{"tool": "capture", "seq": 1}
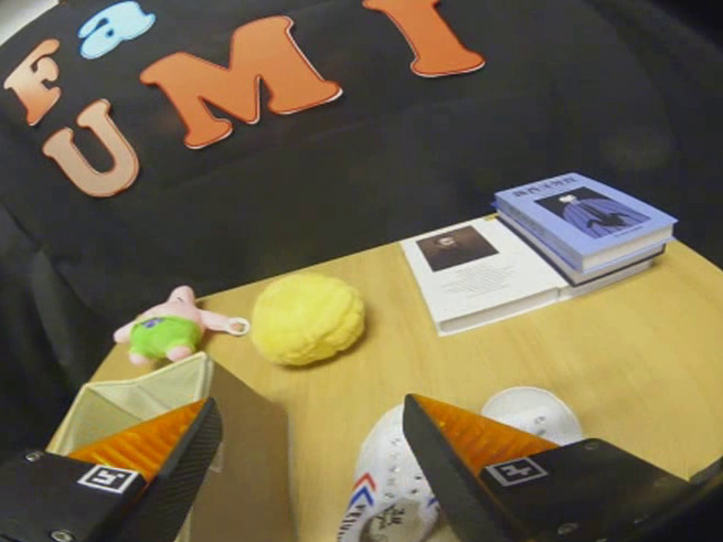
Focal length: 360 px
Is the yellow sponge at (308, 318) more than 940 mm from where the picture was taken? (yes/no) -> No.
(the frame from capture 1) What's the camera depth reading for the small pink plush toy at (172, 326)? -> 527 mm.
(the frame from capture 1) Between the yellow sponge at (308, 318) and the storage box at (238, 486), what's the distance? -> 239 mm.
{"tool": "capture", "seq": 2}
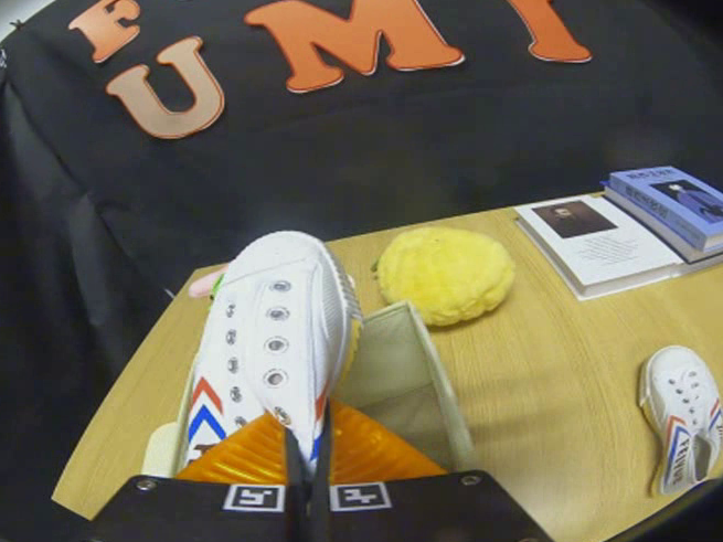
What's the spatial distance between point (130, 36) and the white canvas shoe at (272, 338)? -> 818 mm.
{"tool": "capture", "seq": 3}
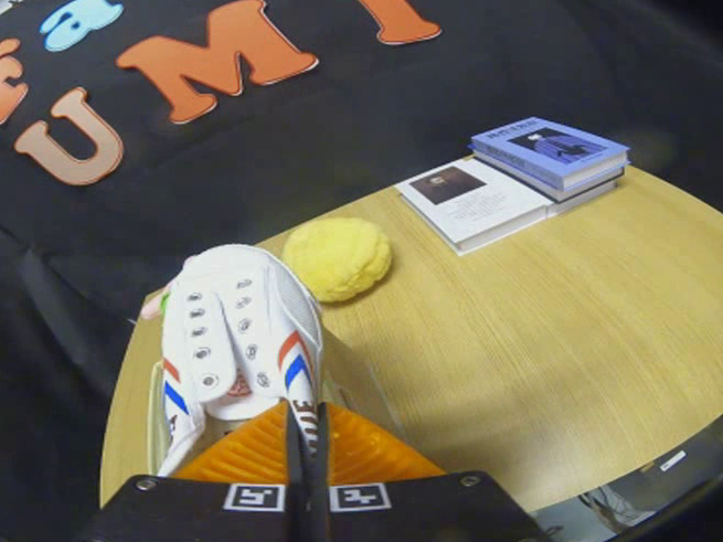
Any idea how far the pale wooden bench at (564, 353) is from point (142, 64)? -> 891 mm.
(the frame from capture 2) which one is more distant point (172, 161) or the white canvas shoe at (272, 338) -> Point (172, 161).
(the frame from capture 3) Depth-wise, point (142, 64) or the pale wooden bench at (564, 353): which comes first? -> The pale wooden bench at (564, 353).
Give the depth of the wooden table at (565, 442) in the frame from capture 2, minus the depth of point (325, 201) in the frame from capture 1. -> -492 mm.
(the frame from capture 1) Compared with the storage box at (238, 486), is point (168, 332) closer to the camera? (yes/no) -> No.
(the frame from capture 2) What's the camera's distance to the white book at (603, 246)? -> 428 mm.
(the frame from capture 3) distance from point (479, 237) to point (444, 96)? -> 457 mm.
